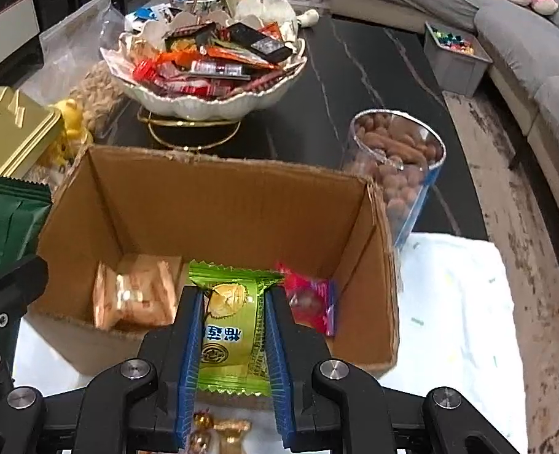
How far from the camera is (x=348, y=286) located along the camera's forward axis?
0.323 m

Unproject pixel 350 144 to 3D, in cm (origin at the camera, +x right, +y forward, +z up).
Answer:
(6.7, 34.4, 7.6)

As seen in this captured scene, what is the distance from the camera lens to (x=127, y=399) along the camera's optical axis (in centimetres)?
6.6

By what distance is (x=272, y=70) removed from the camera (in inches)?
17.80

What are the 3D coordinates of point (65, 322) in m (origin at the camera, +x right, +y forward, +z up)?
(-0.118, 0.184, -0.056)

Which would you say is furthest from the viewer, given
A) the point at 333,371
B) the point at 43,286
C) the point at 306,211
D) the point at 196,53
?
the point at 196,53

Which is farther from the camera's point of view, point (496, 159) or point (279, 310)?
point (496, 159)

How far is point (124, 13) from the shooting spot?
63.55 inches

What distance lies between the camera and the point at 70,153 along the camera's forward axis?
0.420 m

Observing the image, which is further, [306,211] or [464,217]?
[464,217]

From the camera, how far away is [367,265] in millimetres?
279

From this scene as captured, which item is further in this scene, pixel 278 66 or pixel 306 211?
pixel 278 66

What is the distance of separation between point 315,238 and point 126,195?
6.63 inches

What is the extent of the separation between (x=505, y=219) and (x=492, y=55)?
761 mm

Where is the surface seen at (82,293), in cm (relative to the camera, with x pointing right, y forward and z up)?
(-16.6, 28.8, -6.0)

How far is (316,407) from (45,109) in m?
0.441

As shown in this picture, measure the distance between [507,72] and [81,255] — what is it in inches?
59.83

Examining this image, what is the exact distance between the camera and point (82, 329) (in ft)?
0.613

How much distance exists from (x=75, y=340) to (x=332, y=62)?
2.267 feet

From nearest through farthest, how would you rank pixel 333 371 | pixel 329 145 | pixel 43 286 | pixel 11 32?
pixel 333 371
pixel 43 286
pixel 329 145
pixel 11 32

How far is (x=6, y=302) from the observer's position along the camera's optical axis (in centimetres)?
10.3

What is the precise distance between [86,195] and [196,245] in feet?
0.382

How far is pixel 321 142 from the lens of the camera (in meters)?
0.544
